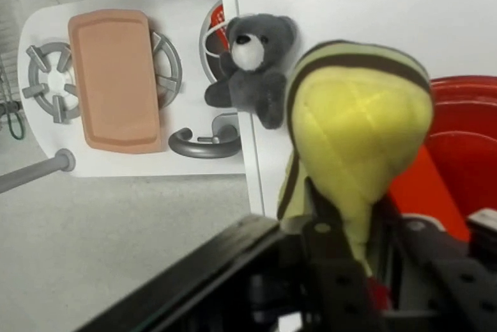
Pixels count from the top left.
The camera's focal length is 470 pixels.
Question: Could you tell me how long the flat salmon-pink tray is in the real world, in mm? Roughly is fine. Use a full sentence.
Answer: From one end to the other, the flat salmon-pink tray is roughly 220 mm.

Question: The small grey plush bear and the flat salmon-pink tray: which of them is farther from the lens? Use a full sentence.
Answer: Of the small grey plush bear and the flat salmon-pink tray, the more distant from the viewpoint is the flat salmon-pink tray.

